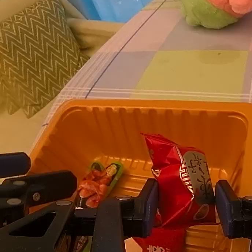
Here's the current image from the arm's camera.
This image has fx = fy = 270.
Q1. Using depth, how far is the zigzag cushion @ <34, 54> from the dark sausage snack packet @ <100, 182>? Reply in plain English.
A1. As the crow flies, the zigzag cushion @ <34, 54> to the dark sausage snack packet @ <100, 182> is 92.2 cm.

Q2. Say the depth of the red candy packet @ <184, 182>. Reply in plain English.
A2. The red candy packet @ <184, 182> appears at a camera distance of 13.3 cm.

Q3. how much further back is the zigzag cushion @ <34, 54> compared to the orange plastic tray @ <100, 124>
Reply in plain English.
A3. Measured from the camera, the zigzag cushion @ <34, 54> sits behind the orange plastic tray @ <100, 124> by 75.6 cm.

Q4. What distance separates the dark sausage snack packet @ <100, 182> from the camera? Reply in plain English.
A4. The photo places the dark sausage snack packet @ <100, 182> at a depth of 27.2 cm.

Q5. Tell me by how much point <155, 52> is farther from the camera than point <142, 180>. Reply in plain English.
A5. The depth of point <155, 52> exceeds that of point <142, 180> by 15.8 cm.

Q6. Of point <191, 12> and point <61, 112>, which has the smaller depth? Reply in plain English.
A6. Of the two, point <191, 12> and point <61, 112>, the one nearest the camera is point <61, 112>.

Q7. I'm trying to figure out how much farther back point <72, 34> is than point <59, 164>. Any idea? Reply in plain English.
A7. Compared with point <59, 164>, point <72, 34> is farther from the lens by 86.8 cm.

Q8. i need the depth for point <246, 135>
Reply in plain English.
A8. The distance from the camera to point <246, 135> is 20.5 cm.

